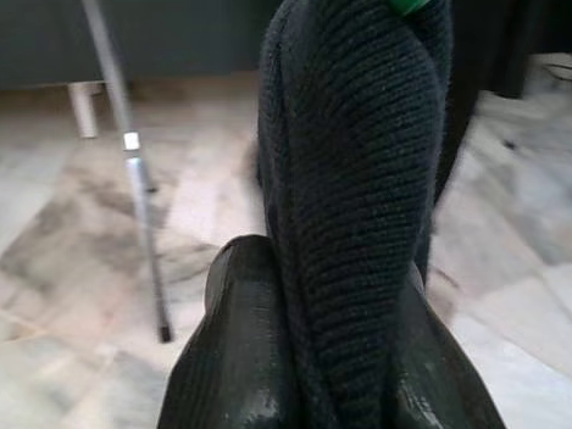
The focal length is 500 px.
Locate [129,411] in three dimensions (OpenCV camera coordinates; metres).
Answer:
(-0.265, 0.334, 0.819)

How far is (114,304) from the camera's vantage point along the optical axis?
964mm

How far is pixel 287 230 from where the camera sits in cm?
6.6

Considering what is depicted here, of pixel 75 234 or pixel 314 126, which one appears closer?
pixel 314 126

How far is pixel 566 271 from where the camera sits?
1.11 m

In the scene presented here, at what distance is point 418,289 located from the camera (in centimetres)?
6.8

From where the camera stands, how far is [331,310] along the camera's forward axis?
60 mm

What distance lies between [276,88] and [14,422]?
3.029 feet

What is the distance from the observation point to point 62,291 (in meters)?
0.98

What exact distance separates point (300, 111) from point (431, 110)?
0.66 inches

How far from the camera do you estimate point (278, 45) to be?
7.6 centimetres

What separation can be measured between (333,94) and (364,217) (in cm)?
1.6

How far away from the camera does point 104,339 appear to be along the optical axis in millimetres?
908

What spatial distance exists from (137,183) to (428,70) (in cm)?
83.6

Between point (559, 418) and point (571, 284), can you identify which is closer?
point (559, 418)

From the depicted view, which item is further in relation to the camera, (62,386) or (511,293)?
(511,293)

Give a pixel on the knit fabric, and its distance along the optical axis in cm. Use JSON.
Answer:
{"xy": [356, 178], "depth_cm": 6.1}

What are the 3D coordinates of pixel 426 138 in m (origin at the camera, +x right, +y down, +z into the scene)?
(0.017, -0.009, 0.061)
